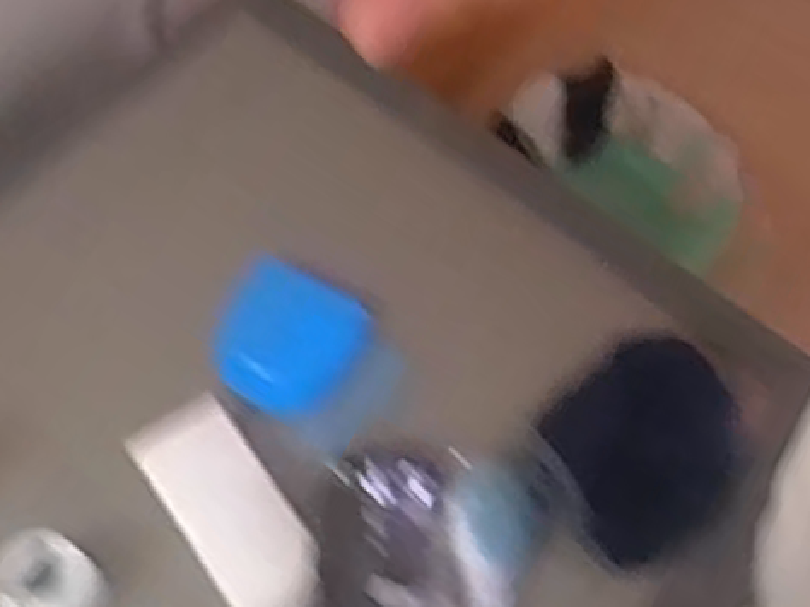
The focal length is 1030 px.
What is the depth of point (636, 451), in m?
0.585
